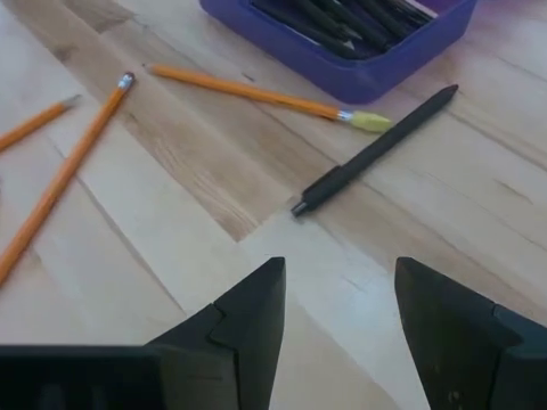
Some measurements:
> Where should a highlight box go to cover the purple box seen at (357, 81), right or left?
Right.
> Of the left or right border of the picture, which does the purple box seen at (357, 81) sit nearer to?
Right.
